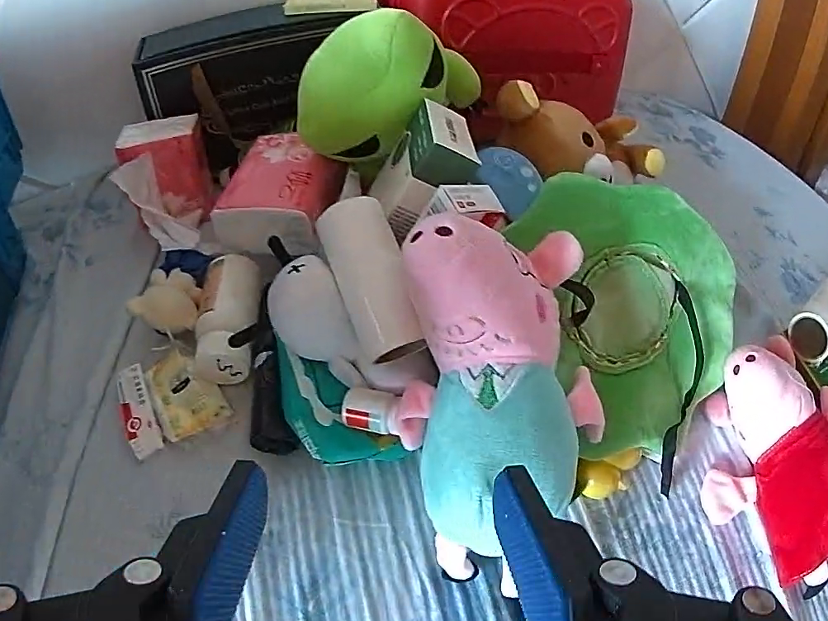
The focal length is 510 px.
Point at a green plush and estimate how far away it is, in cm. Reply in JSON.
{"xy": [374, 70], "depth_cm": 32.2}
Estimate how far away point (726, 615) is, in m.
0.063
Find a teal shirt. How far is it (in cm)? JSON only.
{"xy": [470, 443], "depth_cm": 23.3}
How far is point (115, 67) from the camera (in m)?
0.515
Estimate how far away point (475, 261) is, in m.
0.229
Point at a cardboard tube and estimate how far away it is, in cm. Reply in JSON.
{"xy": [360, 245], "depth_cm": 30.7}
